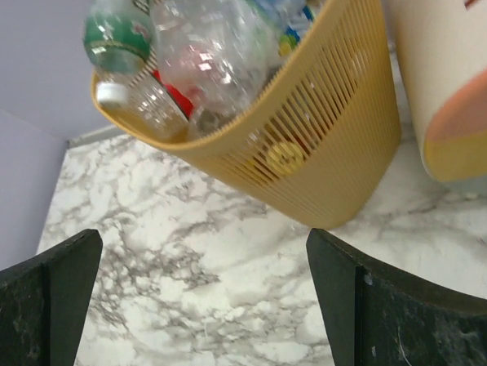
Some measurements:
Operator: Is the bin at (x=303, y=152) within a radius of 9 centimetres around the gripper fingertips?
Robot: No
